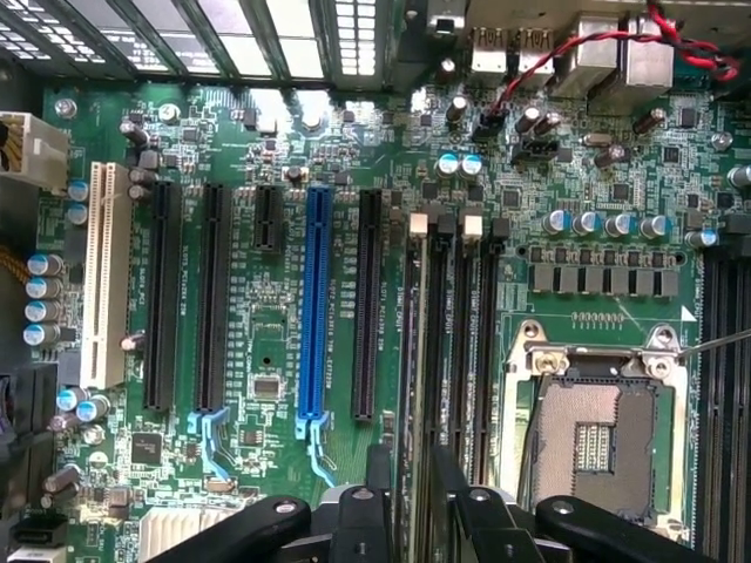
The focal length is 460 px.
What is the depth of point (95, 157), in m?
0.19
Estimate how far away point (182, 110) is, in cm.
18.9
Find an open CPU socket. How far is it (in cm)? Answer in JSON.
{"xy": [600, 434], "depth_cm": 18.9}
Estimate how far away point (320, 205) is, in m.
0.18
